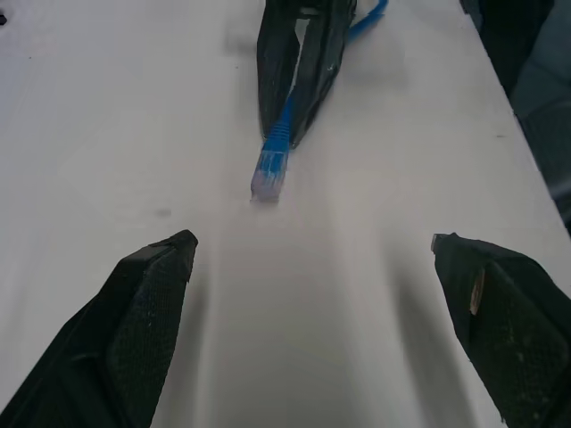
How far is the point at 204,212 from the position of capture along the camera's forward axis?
0.156 meters

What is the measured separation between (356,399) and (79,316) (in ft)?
0.298

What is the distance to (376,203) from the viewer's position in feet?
0.498

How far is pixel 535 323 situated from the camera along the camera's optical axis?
0.201 feet

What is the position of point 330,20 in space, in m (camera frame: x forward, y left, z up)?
(0.159, -0.021, 0.090)

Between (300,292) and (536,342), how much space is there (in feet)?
0.276

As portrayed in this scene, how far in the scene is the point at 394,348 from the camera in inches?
4.83

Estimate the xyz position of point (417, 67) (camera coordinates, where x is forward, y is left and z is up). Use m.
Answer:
(0.193, -0.073, 0.083)

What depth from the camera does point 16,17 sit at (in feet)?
0.867

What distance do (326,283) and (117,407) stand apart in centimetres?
8.8

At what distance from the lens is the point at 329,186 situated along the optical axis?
0.157m

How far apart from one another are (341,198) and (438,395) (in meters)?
0.082

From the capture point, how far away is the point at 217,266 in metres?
0.143

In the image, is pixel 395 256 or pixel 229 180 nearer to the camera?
pixel 395 256

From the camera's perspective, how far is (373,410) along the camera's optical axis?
113mm

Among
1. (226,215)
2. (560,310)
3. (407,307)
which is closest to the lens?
(560,310)

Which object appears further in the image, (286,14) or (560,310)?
(286,14)

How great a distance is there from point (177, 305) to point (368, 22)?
0.204 metres

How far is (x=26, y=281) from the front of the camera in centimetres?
14.7

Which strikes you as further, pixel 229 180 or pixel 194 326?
pixel 229 180

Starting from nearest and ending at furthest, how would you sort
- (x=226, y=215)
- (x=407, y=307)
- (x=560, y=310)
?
(x=560, y=310), (x=407, y=307), (x=226, y=215)

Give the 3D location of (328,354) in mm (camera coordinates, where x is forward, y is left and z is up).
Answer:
(123, -15, -49)

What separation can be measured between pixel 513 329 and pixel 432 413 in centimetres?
6.1
